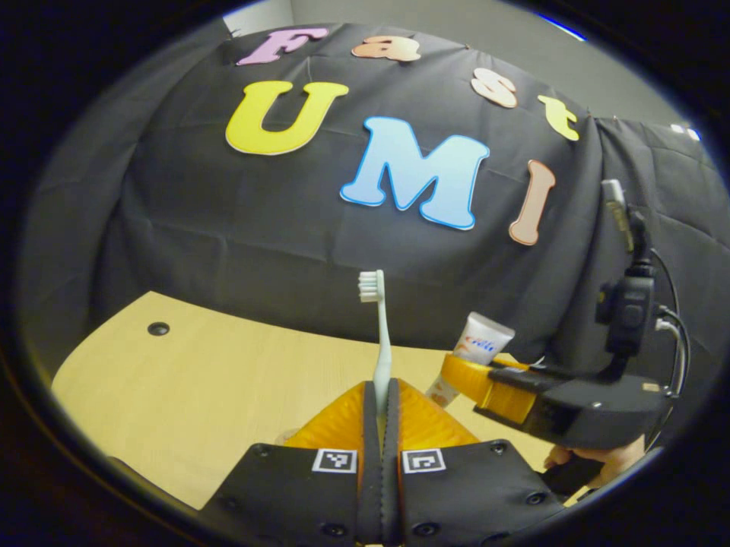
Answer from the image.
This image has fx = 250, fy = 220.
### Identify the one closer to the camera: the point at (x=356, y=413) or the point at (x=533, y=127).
point at (x=356, y=413)

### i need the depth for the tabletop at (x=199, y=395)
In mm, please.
299

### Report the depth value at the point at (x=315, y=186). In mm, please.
653

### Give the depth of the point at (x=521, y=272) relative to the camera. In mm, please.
743

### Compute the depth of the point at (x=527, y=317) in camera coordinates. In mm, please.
789

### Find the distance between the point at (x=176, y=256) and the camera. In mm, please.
622

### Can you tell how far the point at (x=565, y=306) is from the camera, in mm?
780

